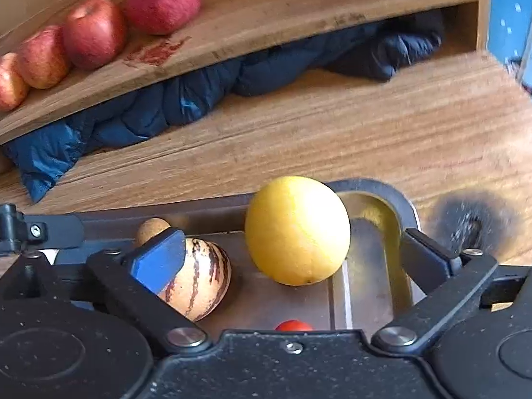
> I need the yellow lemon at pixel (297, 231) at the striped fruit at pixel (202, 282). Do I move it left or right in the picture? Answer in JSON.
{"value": "left"}
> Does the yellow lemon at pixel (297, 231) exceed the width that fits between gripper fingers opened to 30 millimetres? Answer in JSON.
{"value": true}
